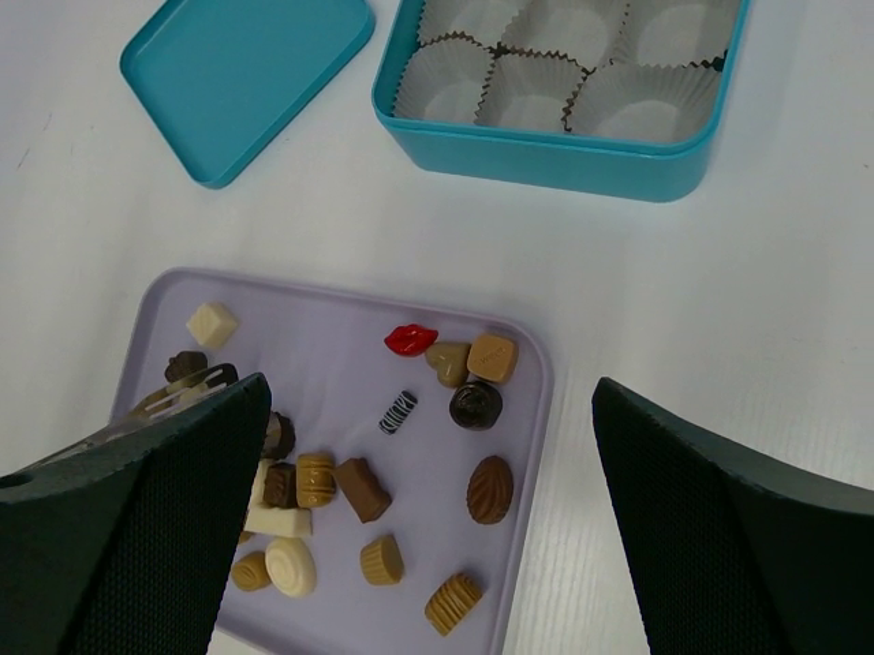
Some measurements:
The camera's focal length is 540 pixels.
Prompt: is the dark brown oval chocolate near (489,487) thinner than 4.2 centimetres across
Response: yes

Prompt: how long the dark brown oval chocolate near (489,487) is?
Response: 3.4 centimetres

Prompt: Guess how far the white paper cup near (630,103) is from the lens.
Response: 30.9 centimetres

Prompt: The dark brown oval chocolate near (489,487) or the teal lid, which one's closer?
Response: the dark brown oval chocolate

